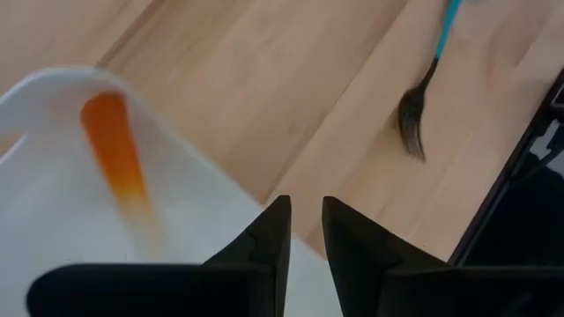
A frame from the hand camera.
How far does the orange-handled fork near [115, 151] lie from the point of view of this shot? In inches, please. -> 6.8 inches
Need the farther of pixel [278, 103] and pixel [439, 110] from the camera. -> Pixel [439, 110]
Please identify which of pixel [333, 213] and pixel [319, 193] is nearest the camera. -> Pixel [333, 213]
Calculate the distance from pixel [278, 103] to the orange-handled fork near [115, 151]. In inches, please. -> 4.4 inches
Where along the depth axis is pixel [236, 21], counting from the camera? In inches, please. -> 7.6 inches
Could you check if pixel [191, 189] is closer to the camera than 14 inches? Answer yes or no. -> Yes
